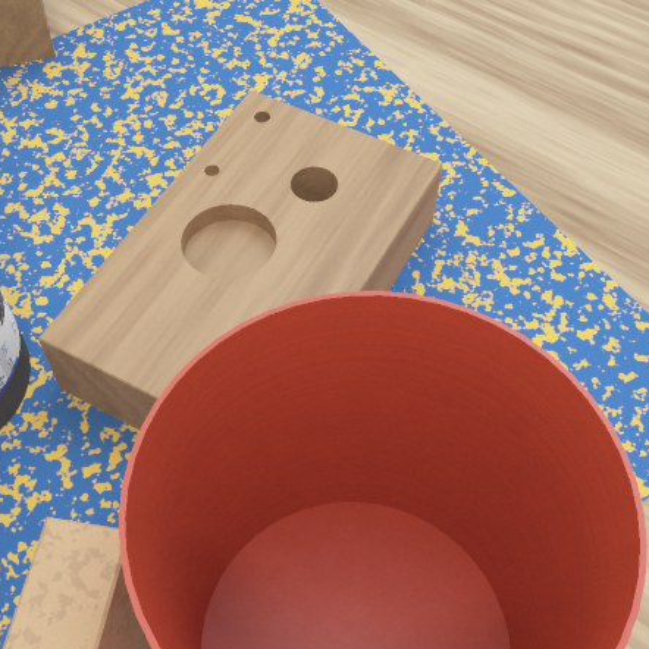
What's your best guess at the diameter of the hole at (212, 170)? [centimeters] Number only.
0.6
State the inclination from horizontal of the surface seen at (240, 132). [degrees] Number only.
0
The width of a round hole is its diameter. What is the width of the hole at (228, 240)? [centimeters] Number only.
3.3
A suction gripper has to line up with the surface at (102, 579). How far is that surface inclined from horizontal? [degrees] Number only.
0
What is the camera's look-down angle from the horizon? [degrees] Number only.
55
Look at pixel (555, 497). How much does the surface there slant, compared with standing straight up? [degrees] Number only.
3
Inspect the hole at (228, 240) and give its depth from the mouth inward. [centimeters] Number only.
0.8
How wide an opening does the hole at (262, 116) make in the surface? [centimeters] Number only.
0.6
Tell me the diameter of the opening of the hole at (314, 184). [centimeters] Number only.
1.7
